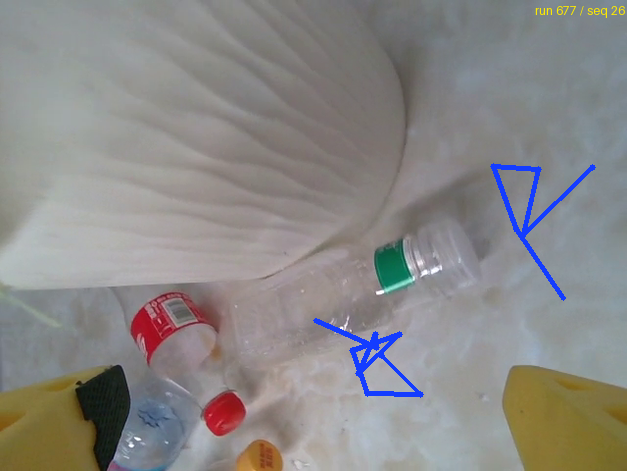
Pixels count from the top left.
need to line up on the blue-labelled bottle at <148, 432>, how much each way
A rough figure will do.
The move is 14 centimeters to the left and 22 centimeters down.
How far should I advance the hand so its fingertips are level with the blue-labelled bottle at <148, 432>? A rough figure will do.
It's 15 centimeters.
